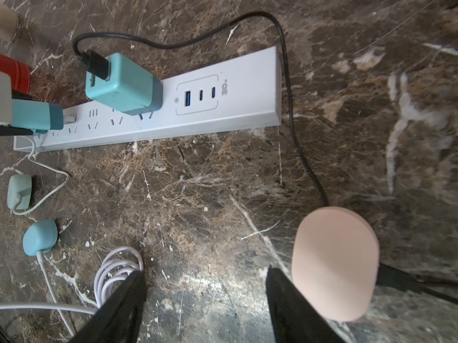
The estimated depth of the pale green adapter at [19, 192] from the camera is 13 in.
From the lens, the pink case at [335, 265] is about 4 in away.
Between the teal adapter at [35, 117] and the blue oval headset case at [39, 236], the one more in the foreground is the teal adapter.
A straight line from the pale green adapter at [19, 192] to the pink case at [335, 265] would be 18 in long.
